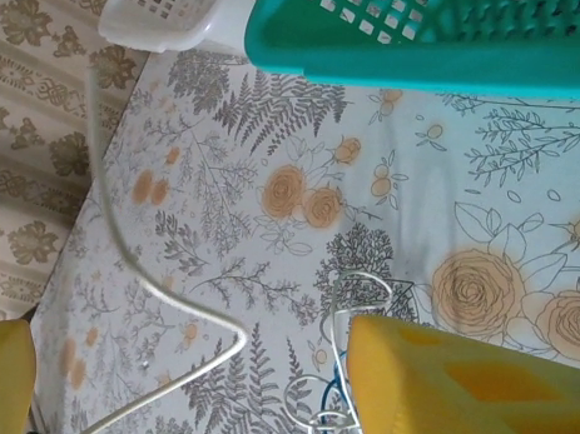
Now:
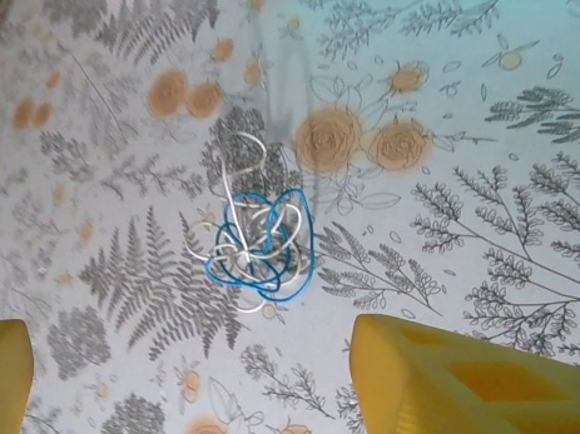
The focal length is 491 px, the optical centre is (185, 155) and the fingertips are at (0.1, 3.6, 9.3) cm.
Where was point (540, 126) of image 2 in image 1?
out of view
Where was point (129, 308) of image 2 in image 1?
out of view
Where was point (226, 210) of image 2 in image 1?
[336, 362]
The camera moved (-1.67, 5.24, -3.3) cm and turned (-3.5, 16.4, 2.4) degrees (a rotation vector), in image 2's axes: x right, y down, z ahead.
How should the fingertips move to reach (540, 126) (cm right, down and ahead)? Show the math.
Same point in image 1: out of view, so can't triangulate
Depth by eye ≈ 21.8 cm
Right of the camera ≈ 16.0 cm
Down from the camera ≈ -1.3 cm
From the fingertips = (right, down, depth) - fingertips = (16.0, -1.3, 21.8) - (0.1, 3.6, 9.3) = (15.9, -4.9, 12.5) cm
Between the fingers? no
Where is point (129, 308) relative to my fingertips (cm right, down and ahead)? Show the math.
Same point in image 1: out of view, so can't triangulate
Depth by eye ≈ 34.6 cm
Right of the camera = (x - centre x) × depth / focal length = (129 - 185) × 34.6 / 491 = -3.9 cm
Down from the camera = (y - centre y) × depth / focal length = (308 - 155) × 34.6 / 491 = 10.8 cm
From the fingertips = (right, down, depth) - fingertips = (-3.9, 10.8, 34.6) - (0.1, 3.6, 9.3) = (-4.0, 7.2, 25.3) cm
Between the fingers? no
